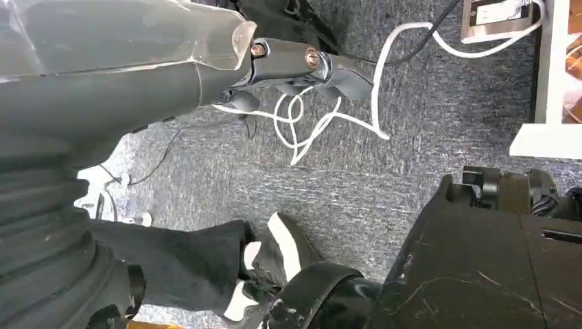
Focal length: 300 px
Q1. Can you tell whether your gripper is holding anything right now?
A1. I can't see anything clearly held in my gripper in this view.

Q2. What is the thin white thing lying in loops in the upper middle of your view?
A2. It is a white cable or cord.

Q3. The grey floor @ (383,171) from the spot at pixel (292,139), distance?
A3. around 29 cm

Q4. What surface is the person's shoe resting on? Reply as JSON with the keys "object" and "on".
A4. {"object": "shoe", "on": "grey carpeted floor"}

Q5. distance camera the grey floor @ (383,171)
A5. around 71 cm

